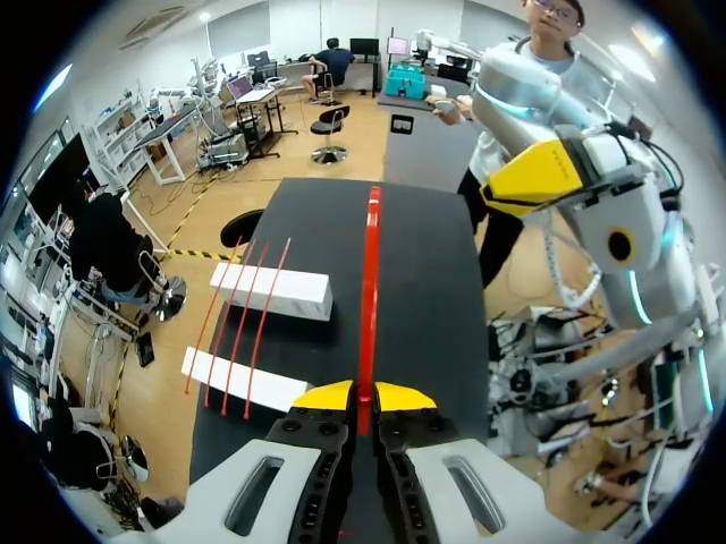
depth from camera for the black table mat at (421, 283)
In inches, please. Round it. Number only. 24
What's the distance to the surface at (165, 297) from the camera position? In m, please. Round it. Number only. 1.31
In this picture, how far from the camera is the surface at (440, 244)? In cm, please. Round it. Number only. 68
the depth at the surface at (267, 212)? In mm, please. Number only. 730
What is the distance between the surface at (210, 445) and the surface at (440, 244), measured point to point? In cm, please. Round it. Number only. 83
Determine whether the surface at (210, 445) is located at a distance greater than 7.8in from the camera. Yes.
